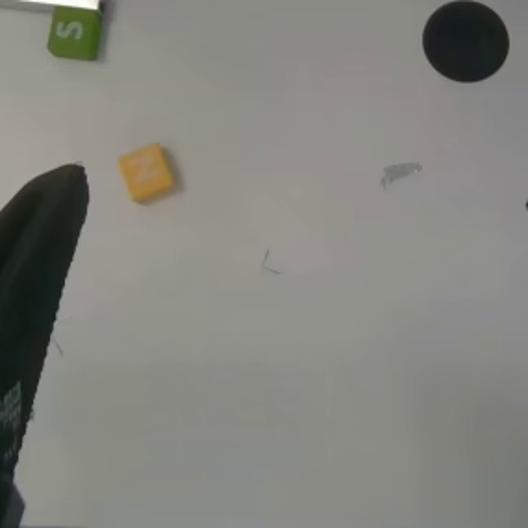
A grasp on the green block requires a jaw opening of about 3.3 centimeters.
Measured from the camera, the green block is 40.1 centimeters away.
